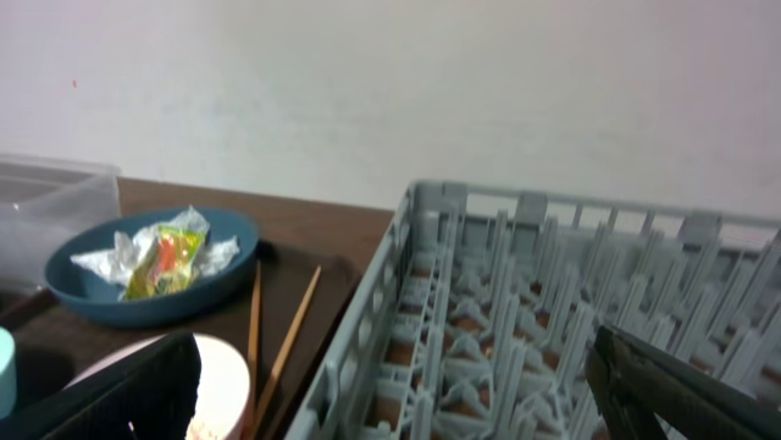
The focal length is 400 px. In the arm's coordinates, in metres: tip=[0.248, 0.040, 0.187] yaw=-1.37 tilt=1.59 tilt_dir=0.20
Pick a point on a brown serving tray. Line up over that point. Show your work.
Brown serving tray: at (64, 342)
Spot straight below the gripper: below the picture
Gap right in the picture ~ -0.291 m
Gap up in the picture ~ 0.206 m
Picture right, in the arm's axes = (cos(yaw), sin(yaw)) = (cos(-1.37), sin(-1.37)) = (0.199, -0.980)
Picture up, in the arm's axes = (-sin(yaw), cos(yaw)) = (0.980, 0.199)
Move = gap right * picture right + gap up * picture up = -0.291 * (0.199, -0.980) + 0.206 * (0.980, 0.199) = (0.144, 0.326) m
Goal = tip + move = (0.248, 0.040) + (0.144, 0.326) = (0.392, 0.366) m
Distance to move = sqrt(0.144**2 + 0.326**2) = 0.356 m
Lined up already (within 0.02 m)? 0.356 >= 0.02, so no
